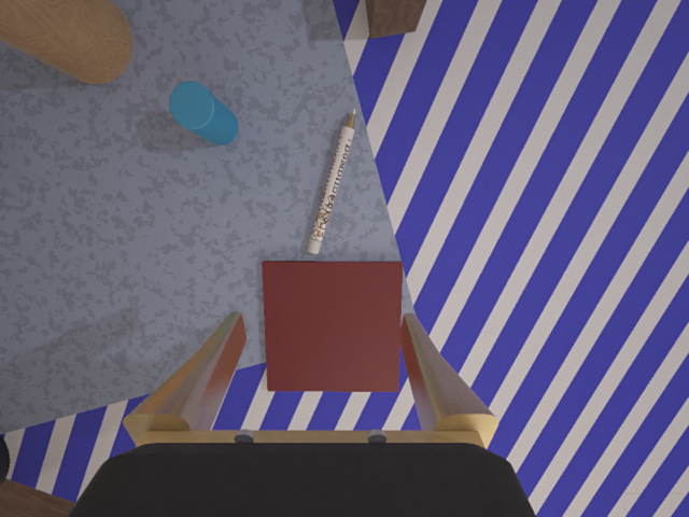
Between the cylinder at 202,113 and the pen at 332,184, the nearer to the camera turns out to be the cylinder.
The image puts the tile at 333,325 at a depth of 21.8 cm.
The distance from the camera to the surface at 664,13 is 18.9 cm.
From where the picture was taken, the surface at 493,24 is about 19.1 cm away.
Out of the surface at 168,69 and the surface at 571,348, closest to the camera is the surface at 168,69.
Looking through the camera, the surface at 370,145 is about 20.3 cm away.
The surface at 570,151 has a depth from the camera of 20.3 cm.
